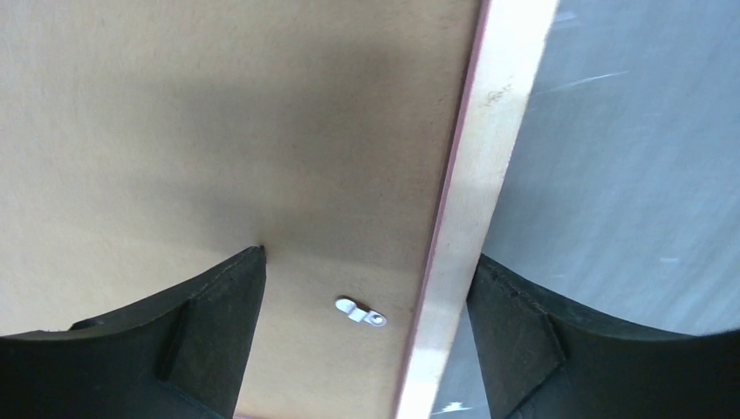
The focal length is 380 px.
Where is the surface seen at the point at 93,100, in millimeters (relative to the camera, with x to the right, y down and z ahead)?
(-93, -37, 125)

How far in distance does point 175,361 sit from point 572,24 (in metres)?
0.13

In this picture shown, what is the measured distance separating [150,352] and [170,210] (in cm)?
8.9

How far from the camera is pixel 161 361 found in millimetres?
76

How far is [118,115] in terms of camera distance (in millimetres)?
128

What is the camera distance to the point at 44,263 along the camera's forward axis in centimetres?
17.4

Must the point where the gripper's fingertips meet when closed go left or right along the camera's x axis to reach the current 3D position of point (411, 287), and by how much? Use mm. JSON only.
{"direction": "right", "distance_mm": 20}

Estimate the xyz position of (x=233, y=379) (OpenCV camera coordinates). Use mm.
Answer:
(-42, 52, 116)

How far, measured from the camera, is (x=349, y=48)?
108mm

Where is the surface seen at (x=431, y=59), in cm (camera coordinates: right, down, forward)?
(1.8, -4.4, 10.8)

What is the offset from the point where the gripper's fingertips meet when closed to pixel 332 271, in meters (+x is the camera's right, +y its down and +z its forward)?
(-0.013, 0.007, 0.006)

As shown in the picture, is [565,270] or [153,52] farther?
[565,270]

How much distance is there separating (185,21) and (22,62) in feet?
0.20

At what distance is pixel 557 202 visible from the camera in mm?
132

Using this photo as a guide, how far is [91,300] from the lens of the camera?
0.19 m

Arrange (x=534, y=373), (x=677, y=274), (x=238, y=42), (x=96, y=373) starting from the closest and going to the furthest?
1. (x=96, y=373)
2. (x=534, y=373)
3. (x=238, y=42)
4. (x=677, y=274)

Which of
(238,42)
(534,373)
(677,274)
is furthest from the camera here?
(677,274)

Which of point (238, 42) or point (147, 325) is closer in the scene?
point (147, 325)

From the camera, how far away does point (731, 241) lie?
5.20 inches

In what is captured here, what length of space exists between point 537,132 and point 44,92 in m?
0.16

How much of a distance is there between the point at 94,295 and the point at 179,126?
4.50 inches

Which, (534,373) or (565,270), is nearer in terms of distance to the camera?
(534,373)

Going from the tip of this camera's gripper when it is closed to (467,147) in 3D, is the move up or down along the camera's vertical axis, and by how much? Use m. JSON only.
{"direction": "up", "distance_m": 0.037}

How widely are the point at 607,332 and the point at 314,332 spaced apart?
13.7 cm

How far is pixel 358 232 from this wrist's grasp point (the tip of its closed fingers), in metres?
0.01

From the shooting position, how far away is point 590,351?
6.4cm

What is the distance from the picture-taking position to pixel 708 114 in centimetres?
11.1
